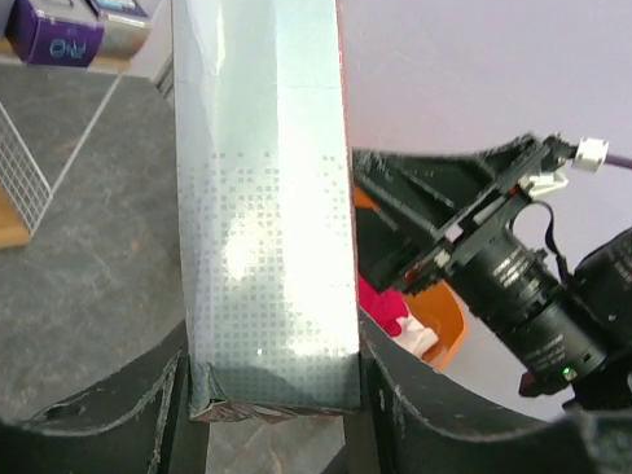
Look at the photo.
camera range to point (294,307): 10.6 cm
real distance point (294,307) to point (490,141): 68.4 cm
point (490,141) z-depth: 72.6 cm
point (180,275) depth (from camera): 66.2 cm
